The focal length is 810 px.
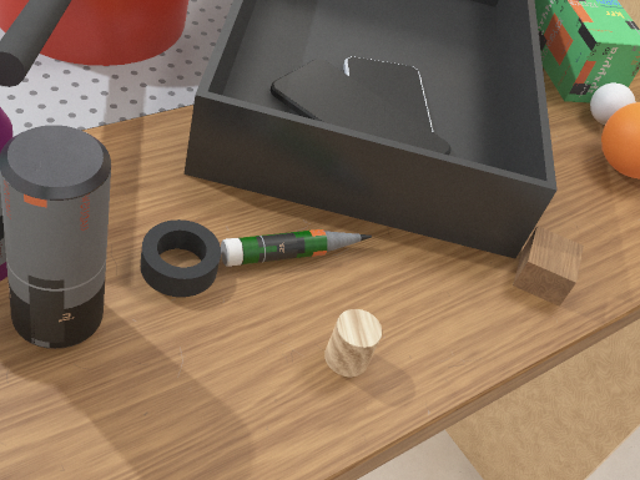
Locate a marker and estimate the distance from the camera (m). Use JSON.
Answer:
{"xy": [285, 246], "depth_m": 0.554}

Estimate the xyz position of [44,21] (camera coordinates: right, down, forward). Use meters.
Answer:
(-0.172, -0.136, 0.505)

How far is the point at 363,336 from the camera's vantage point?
1.628ft

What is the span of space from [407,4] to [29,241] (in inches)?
21.57

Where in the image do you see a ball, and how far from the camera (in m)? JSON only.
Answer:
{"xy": [609, 101], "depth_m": 0.746}

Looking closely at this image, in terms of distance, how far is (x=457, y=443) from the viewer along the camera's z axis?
1.52 m

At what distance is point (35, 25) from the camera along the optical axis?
494 millimetres

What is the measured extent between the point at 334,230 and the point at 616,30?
1.200ft

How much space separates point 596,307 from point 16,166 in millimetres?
423

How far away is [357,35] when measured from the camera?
0.78 meters

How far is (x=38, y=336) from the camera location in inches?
18.41

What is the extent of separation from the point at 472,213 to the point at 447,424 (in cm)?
15.6

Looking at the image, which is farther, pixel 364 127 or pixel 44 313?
pixel 364 127

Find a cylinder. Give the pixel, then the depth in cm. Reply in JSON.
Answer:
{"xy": [353, 342], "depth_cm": 49.1}

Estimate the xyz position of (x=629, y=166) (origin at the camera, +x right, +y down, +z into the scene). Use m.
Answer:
(0.269, -0.064, 0.698)

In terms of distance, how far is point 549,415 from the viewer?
1296 millimetres

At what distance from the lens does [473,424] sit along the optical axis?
1467 millimetres

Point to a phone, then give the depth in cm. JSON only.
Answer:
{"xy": [349, 106], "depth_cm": 68.4}

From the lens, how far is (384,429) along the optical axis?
0.49 m
